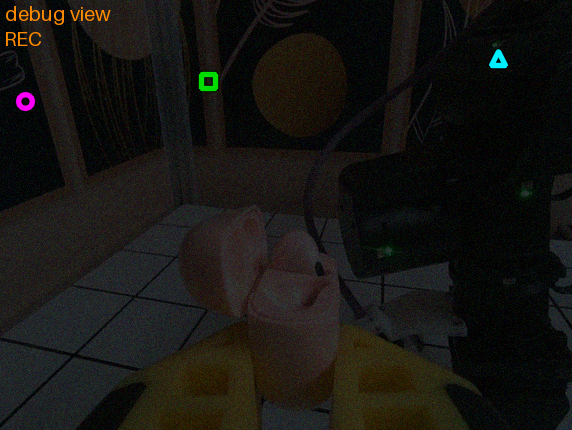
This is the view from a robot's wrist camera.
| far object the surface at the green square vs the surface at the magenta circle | the surface at the green square |
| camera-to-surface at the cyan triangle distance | 6.7 inches |
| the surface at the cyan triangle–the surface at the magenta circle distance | 19.6 inches |
